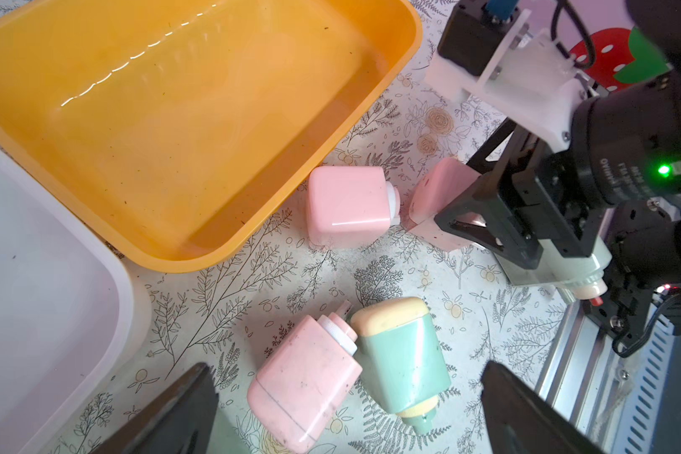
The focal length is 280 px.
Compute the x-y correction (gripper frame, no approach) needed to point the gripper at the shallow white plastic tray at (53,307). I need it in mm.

241 millimetres to the left and 78 millimetres down

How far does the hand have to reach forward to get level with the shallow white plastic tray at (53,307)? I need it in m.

0.107 metres

